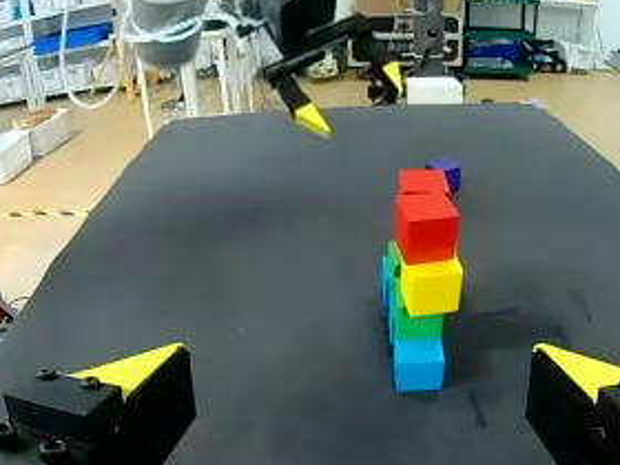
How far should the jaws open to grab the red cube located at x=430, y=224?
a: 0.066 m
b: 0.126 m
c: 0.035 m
c
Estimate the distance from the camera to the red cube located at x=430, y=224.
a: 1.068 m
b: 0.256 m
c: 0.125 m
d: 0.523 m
b
